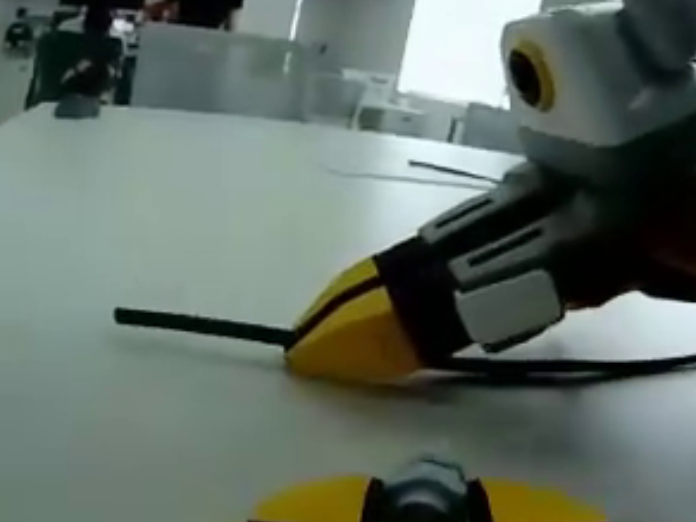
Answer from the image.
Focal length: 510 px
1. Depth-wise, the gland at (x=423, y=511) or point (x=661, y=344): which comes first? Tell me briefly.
Going with the gland at (x=423, y=511).
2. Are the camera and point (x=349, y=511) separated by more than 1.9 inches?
yes
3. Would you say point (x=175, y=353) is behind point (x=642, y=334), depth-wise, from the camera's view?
no
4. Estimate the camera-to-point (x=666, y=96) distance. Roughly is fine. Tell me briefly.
About 5 inches.
